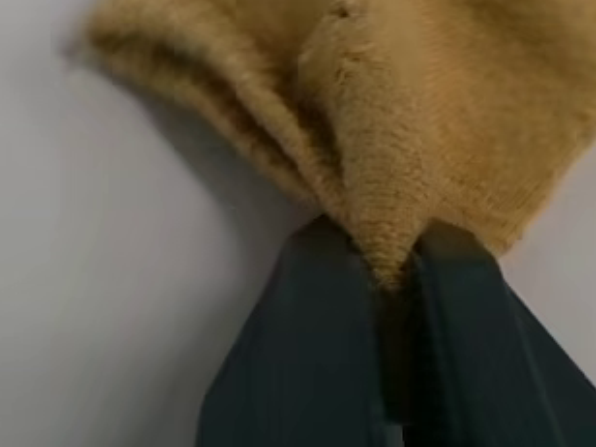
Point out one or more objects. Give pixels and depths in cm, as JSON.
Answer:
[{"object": "fabric", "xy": [490, 2], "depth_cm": 11.6}]

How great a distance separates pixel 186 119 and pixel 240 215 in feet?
0.055

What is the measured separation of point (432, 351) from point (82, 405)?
41mm

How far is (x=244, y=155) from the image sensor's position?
99mm

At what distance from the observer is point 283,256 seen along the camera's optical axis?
0.270 ft

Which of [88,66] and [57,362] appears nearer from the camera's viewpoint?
[57,362]

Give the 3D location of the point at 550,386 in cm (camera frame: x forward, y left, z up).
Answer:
(6.8, -2.2, -1.4)

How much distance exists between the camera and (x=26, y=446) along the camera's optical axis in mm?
84

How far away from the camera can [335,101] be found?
95 mm

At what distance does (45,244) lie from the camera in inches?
3.84

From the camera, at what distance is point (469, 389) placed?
0.217 ft

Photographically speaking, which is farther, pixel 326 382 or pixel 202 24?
pixel 202 24

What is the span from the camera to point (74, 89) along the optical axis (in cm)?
10.9

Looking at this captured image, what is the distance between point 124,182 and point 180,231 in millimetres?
11

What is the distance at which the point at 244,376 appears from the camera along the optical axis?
0.068 metres

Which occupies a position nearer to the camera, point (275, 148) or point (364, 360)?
point (364, 360)

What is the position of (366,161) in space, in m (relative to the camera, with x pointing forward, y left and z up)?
(0.090, -0.008, 0.007)
